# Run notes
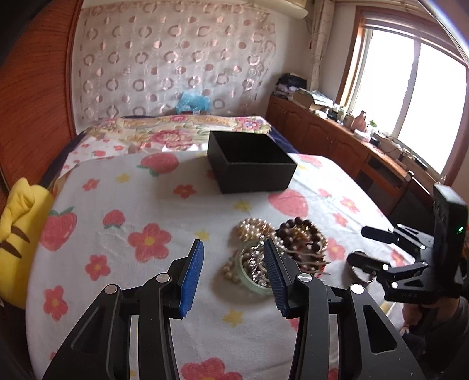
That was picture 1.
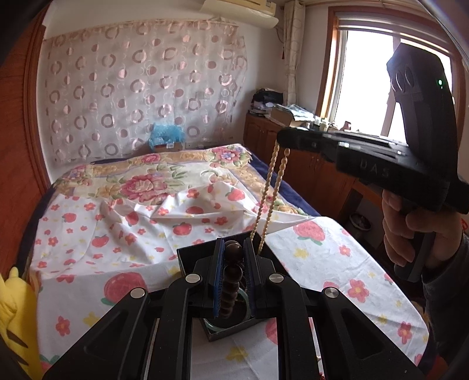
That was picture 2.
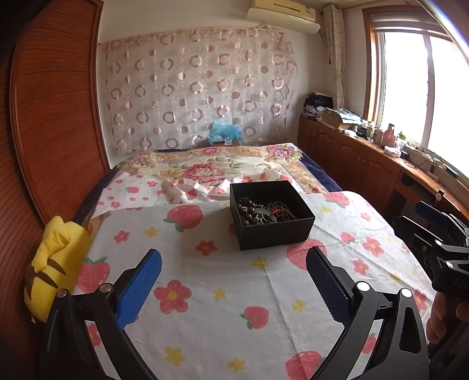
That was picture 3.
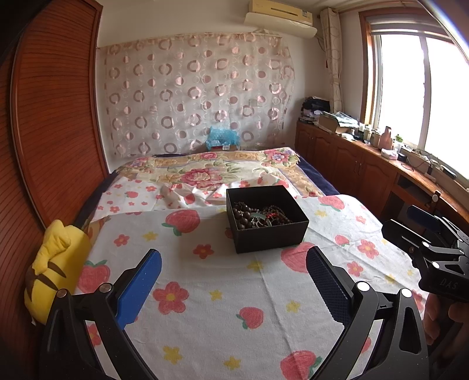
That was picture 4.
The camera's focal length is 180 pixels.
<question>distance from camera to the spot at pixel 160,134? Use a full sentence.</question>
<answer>The camera's distance to the spot at pixel 160,134 comes out to 1.88 m.</answer>
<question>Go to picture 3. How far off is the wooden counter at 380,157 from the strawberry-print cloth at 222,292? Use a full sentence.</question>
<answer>The distance from the strawberry-print cloth at 222,292 to the wooden counter at 380,157 is 1.46 m.</answer>
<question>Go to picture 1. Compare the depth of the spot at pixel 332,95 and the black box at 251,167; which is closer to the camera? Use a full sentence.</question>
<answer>For the spot at pixel 332,95 versus the black box at 251,167, closer to the camera is the black box at 251,167.</answer>
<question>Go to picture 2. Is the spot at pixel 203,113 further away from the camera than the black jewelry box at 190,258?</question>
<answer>Yep.</answer>
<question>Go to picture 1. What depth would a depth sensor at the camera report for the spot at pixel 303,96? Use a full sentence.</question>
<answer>The picture puts the spot at pixel 303,96 at a depth of 1.57 m.</answer>
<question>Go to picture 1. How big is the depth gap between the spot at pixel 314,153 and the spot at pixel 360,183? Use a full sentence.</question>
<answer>The depth of the spot at pixel 314,153 exceeds that of the spot at pixel 360,183 by 0.31 m.</answer>
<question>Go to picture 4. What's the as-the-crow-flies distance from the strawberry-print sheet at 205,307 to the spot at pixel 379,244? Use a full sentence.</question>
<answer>The real-world distance between the strawberry-print sheet at 205,307 and the spot at pixel 379,244 is approximately 0.38 m.</answer>
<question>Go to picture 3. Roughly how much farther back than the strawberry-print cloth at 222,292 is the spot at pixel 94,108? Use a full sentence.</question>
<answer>Along the viewing axis, the spot at pixel 94,108 lies beyond the strawberry-print cloth at 222,292 by 0.58 m.</answer>
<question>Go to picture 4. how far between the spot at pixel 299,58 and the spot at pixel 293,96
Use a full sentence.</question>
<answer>A straight line from the spot at pixel 299,58 to the spot at pixel 293,96 would be 0.56 m long.</answer>
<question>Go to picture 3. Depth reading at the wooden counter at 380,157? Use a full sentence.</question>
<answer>The distance from the camera to the wooden counter at 380,157 is 1.02 m.</answer>
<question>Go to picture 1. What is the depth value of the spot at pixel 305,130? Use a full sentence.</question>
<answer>Relative to the camera, the spot at pixel 305,130 sits at a depth of 1.64 m.</answer>
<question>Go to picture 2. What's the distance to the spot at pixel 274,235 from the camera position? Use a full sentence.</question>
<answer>Seen from the camera, the spot at pixel 274,235 lies at a depth of 0.36 m.</answer>
